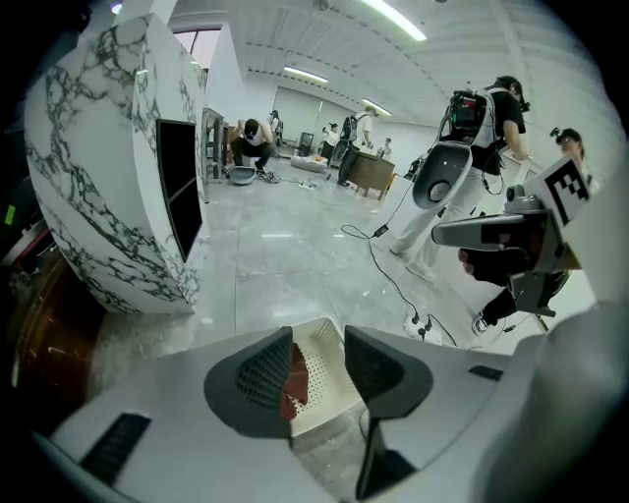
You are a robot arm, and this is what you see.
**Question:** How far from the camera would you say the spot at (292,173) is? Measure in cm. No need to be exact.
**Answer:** 275 cm

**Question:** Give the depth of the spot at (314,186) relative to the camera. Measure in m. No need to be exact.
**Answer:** 2.23 m

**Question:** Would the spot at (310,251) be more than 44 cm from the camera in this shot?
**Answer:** yes

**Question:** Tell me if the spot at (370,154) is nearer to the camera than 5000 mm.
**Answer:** yes

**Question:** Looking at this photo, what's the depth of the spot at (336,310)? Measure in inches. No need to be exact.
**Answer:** 24 in

